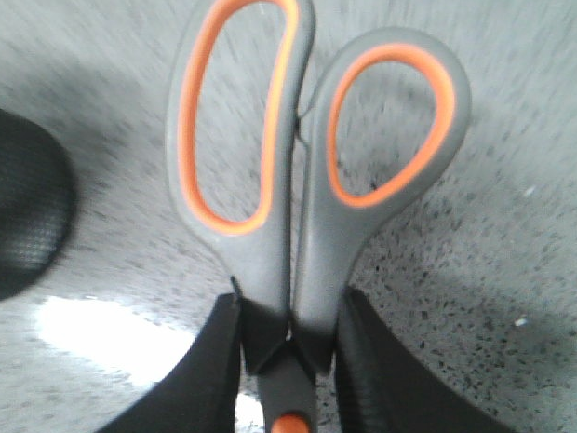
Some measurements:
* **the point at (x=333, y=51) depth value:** 20.1 centimeters.
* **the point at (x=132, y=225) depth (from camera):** 19.3 centimeters.
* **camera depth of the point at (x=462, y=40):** 20.0 centimeters.
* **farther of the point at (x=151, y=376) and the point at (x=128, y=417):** The point at (x=151, y=376).
